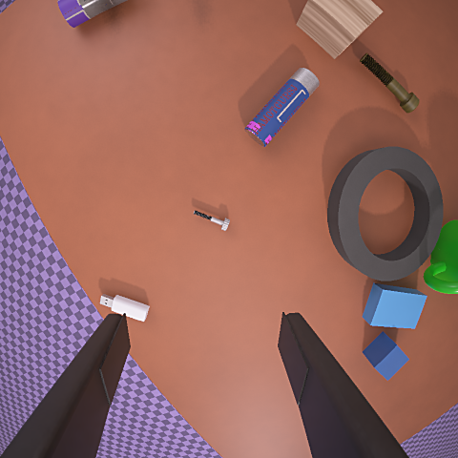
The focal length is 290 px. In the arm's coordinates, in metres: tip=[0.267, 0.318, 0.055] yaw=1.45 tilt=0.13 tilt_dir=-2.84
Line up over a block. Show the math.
Block: pixel (393, 306)
Where the gripper would land: (211, 255)
Error right in the picture ≈ 0.166 m
Error up in the picture ≈ -0.045 m
Picture right, in the arm's axes = (cos(yaw), sin(yaw)) = (cos(1.45), sin(1.45)) = (0.121, 0.993)
Picture up, in the arm's axes = (-sin(yaw), cos(yaw)) = (-0.993, 0.121)
Move = error right × picture right + error up × picture up = 0.166 × (0.121, 0.993) + (-0.045) × (-0.993, 0.121) = (0.065, 0.159) m
Target = tip + move = (0.267, 0.318) + (0.065, 0.159) = (0.332, 0.477) m
Distance to move = √(0.065² + 0.159²) = 0.172 m
Lined up to begin with (within 0.02 m)? 0.172 ≥ 0.02, so no
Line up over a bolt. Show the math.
Bolt: pixel (214, 219)
Where the gripper would land: (211, 255)
Error right in the picture ≈ 0.002 m
Error up in the picture ≈ 0.031 m
Picture right, in the arm's axes = (cos(yaw), sin(yaw)) = (cos(1.45), sin(1.45)) = (0.121, 0.993)
Picture up, in the arm's axes = (-sin(yaw), cos(yaw)) = (-0.993, 0.121)
Move = error right × picture right + error up × picture up = 0.002 × (0.121, 0.993) + 0.031 × (-0.993, 0.121) = (-0.031, 0.006) m
Target = tip + move = (0.267, 0.318) + (-0.031, 0.006) = (0.236, 0.324) m
Distance to move = √((-0.031)² + 0.006²) = 0.032 m
Lined up to begin with (within 0.02 m)? 0.032 ≥ 0.02, so no
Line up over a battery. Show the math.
Battery: pixel (281, 106)
Where the gripper would land: (211, 255)
Error right in the picture ≈ 0.053 m
Error up in the picture ≈ 0.117 m
Picture right, in the arm's axes = (cos(yaw), sin(yaw)) = (cos(1.45), sin(1.45)) = (0.121, 0.993)
Picture up, in the arm's axes = (-sin(yaw), cos(yaw)) = (-0.993, 0.121)
Move = error right × picture right + error up × picture up = 0.053 × (0.121, 0.993) + 0.117 × (-0.993, 0.121) = (-0.110, 0.067) m
Target = tip + move = (0.267, 0.318) + (-0.110, 0.067) = (0.157, 0.385) m
Distance to move = √((-0.110)² + 0.067²) = 0.129 m
Lined up to begin with (within 0.02 m)? 0.129 ≥ 0.02, so no
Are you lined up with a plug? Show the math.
Plug: pixel (126, 306)
Where the gripper would land: (211, 255)
Error right in the picture ≈ -0.072 m
Error up in the picture ≈ -0.043 m
Picture right, in the arm's axes = (cos(yaw), sin(yaw)) = (cos(1.45), sin(1.45)) = (0.121, 0.993)
Picture up, in the arm's axes = (-sin(yaw), cos(yaw)) = (-0.993, 0.121)
Move = error right × picture right + error up × picture up = -0.072 × (0.121, 0.993) + (-0.043) × (-0.993, 0.121) = (0.034, -0.077) m
Target = tip + move = (0.267, 0.318) + (0.034, -0.077) = (0.301, 0.241) m
Distance to move = √(0.034² + (-0.077)²) = 0.084 m
Lined up (within 0.02 m)? 0.084 ≥ 0.02, so no
